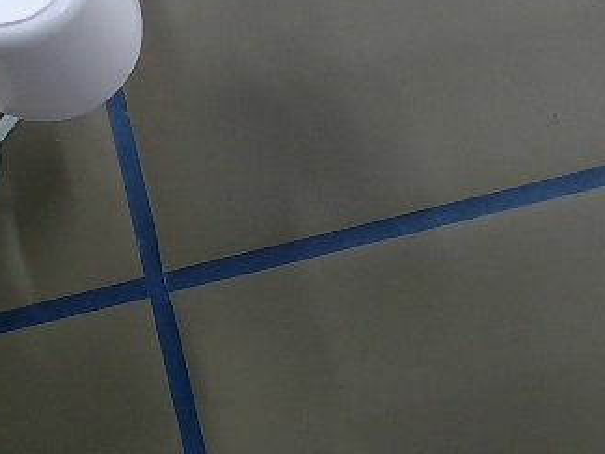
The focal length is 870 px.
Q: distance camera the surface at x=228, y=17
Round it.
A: 16 in
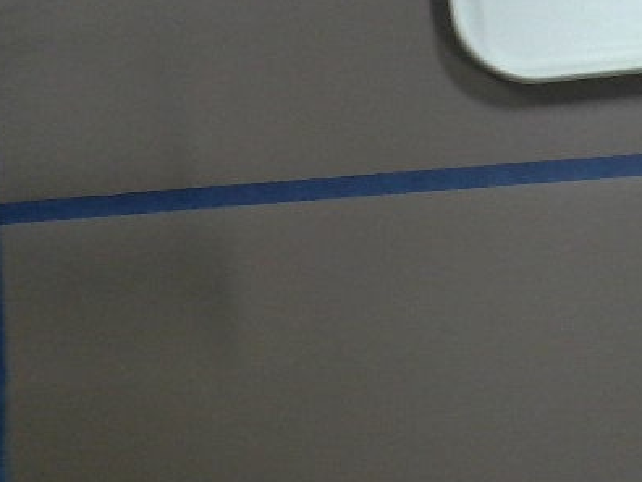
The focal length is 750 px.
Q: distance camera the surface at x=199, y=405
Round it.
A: 13 in
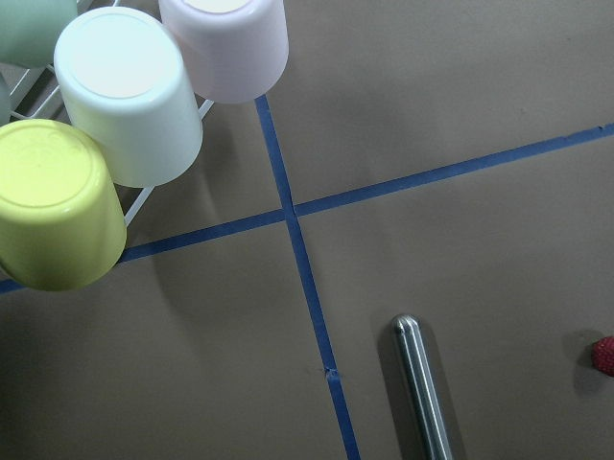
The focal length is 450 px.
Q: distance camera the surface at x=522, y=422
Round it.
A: 14 in
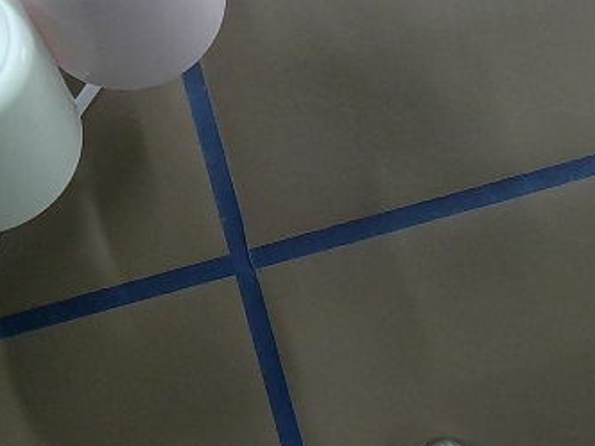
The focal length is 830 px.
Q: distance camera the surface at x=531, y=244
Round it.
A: 15 in
